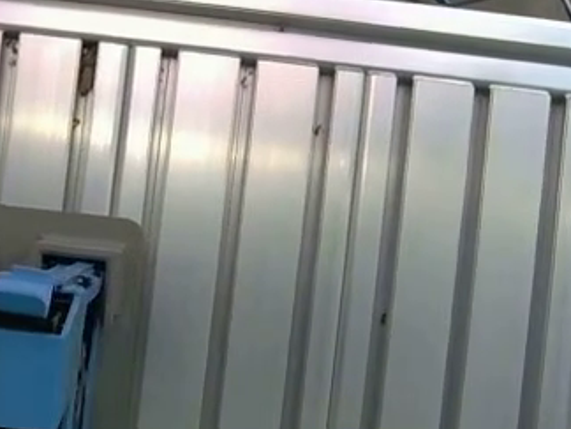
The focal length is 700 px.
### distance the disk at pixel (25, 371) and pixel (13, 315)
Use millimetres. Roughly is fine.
15 millimeters

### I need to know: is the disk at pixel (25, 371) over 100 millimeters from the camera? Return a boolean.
true

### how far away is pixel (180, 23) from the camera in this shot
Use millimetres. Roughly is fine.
346 millimeters

